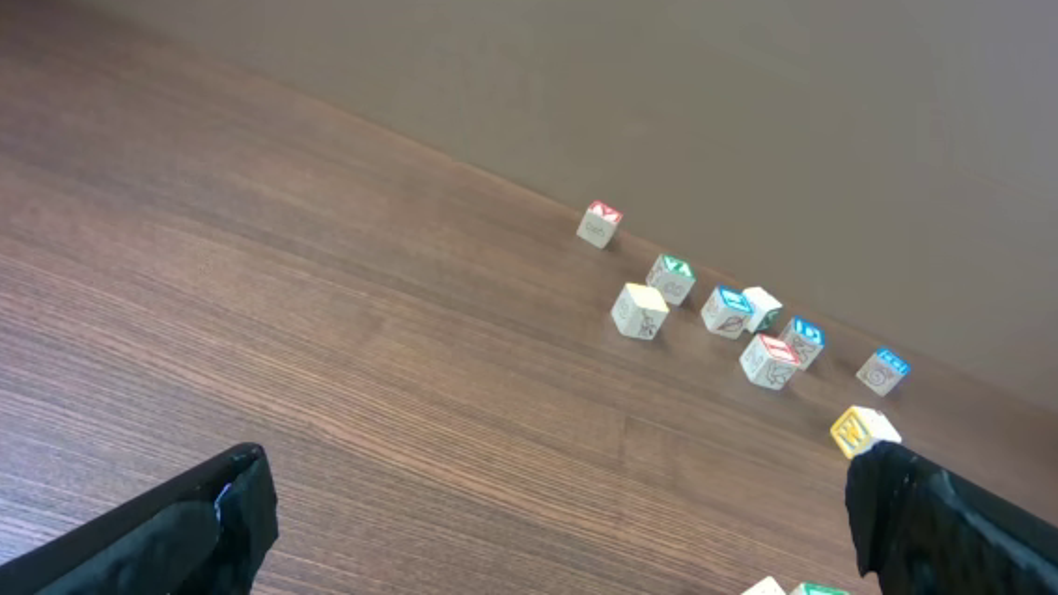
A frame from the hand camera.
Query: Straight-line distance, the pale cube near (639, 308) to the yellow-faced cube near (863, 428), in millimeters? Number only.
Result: 187
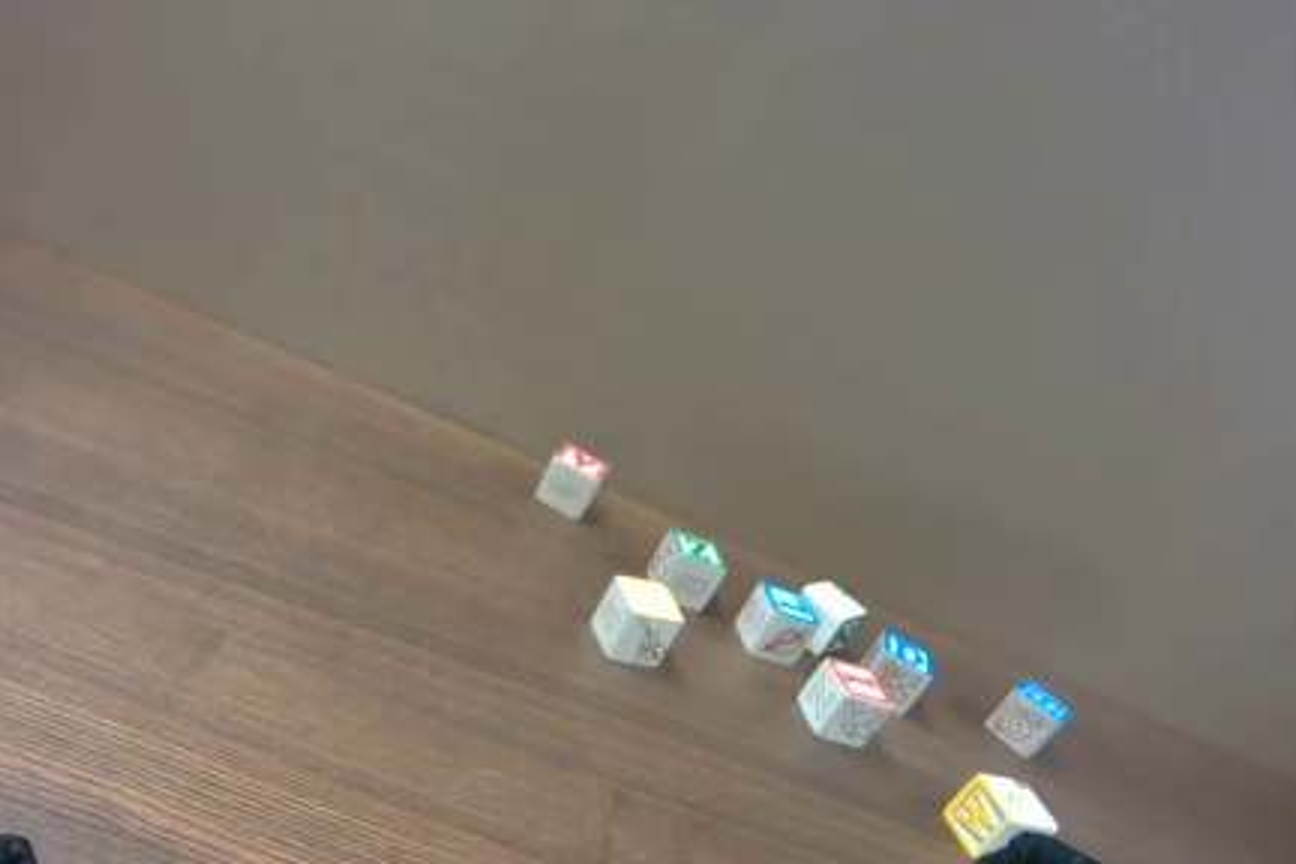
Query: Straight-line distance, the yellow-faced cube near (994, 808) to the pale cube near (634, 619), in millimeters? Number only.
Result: 187
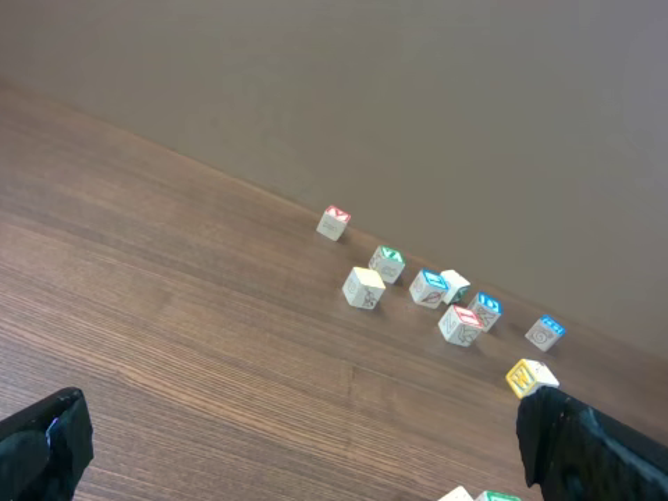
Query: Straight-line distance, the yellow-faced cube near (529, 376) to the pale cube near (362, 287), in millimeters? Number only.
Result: 187
